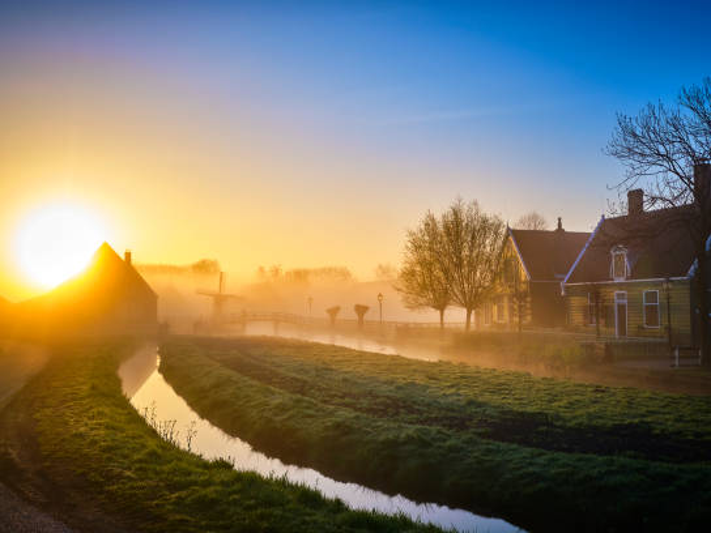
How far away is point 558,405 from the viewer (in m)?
15.1

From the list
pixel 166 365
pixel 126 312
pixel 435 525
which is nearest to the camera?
pixel 435 525

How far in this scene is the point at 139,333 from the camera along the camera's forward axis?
5382 cm

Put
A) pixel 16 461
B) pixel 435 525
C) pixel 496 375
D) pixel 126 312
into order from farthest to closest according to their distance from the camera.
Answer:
pixel 126 312, pixel 496 375, pixel 16 461, pixel 435 525

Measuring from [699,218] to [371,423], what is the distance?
1507 cm

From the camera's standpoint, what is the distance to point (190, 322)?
7401 centimetres

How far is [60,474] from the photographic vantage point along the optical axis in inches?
395

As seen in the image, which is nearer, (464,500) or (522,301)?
(464,500)

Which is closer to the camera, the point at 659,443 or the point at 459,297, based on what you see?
the point at 659,443

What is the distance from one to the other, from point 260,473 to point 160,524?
13.5 feet

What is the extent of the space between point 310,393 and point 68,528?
11207mm

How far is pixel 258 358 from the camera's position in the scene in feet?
95.6

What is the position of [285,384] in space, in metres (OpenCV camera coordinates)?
(-2.63, 4.47, 20.46)

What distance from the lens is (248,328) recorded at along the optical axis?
78.1 m

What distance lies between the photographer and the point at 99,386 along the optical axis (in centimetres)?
1940

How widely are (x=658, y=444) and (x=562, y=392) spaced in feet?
19.0

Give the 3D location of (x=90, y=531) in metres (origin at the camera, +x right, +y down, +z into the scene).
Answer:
(-3.65, 3.65, 7.54)

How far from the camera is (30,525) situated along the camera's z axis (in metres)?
7.58

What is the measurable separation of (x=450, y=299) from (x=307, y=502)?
97.6 ft

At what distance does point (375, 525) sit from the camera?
831 centimetres

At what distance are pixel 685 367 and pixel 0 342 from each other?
41.4 m

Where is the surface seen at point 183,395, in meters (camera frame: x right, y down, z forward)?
(-6.91, 5.19, 21.92)

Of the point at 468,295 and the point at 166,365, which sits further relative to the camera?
the point at 468,295
